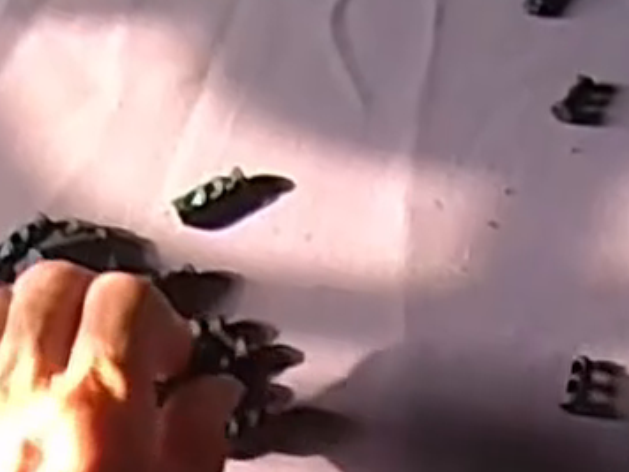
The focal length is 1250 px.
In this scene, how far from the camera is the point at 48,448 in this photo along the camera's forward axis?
0.871ft

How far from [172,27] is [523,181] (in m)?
0.133

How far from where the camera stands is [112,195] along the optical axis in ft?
1.326

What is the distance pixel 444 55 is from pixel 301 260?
0.278ft

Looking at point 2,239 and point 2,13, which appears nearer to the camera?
point 2,239

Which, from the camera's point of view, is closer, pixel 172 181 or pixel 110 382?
pixel 110 382

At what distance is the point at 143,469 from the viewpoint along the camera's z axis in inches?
10.77

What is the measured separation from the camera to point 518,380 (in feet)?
1.180

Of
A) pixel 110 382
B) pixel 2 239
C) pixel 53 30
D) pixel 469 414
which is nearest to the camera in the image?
pixel 110 382

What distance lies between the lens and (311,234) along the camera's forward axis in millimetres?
389

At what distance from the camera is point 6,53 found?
1.421 ft

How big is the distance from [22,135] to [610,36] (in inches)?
7.68

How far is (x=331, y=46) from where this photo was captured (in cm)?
41.7

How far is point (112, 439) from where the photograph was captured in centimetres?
26.6

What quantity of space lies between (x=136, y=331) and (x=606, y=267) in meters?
0.152

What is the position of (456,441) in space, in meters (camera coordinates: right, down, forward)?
(0.041, 0.059, 0.356)

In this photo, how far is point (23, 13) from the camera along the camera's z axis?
0.439 metres

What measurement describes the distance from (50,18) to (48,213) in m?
0.077

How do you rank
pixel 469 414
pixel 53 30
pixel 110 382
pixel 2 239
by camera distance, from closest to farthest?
pixel 110 382 → pixel 469 414 → pixel 2 239 → pixel 53 30

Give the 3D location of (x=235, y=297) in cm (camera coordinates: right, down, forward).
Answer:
(-2.4, 1.9, 38.1)

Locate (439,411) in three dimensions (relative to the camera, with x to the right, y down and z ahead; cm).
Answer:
(3.6, 5.1, 36.1)

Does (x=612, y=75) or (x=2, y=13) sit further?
(x=2, y=13)

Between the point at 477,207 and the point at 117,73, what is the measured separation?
0.429 feet
